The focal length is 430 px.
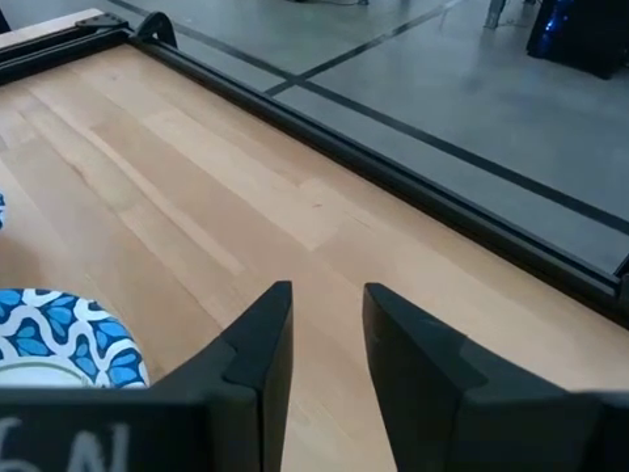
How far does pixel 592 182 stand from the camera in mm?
1976

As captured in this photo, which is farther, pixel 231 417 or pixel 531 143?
pixel 531 143

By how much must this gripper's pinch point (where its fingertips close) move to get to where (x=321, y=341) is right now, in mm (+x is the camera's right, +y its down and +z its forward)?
(0, 54, 184)

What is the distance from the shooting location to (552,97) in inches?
100.22

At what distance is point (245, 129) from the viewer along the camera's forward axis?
1.582ft

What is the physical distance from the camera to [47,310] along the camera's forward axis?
0.745 feet

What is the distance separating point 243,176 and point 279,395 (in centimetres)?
35.8

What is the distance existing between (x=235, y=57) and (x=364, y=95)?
3.419ft

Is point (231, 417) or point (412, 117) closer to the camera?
point (231, 417)

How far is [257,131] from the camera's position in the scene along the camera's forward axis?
0.477m

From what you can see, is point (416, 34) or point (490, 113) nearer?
point (490, 113)

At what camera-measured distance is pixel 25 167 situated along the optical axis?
431mm

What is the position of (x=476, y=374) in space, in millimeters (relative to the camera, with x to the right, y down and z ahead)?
(24, 20, 64)

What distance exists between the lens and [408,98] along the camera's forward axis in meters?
2.533

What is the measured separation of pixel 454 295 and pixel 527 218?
1670 mm

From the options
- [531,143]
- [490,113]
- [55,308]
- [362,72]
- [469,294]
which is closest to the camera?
[55,308]

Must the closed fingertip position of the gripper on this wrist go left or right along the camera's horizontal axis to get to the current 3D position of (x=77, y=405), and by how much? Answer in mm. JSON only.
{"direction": "left", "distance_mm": 23}

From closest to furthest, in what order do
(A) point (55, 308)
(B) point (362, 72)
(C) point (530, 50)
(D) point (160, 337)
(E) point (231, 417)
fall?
(E) point (231, 417)
(A) point (55, 308)
(D) point (160, 337)
(B) point (362, 72)
(C) point (530, 50)

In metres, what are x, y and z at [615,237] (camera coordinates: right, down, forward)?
(1.174, 0.007, 1.723)

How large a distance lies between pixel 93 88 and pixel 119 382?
49.3 cm

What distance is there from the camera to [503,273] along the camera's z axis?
338 millimetres

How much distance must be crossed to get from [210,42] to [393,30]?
1.402m

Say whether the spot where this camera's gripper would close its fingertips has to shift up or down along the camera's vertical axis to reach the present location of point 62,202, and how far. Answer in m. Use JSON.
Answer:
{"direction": "up", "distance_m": 0.051}

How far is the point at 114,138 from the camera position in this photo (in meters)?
0.470

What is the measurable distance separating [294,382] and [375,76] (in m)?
2.742

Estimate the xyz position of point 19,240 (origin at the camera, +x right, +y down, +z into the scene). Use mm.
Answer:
(-259, 4, 356)

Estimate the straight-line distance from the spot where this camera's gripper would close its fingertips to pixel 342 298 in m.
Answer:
0.212
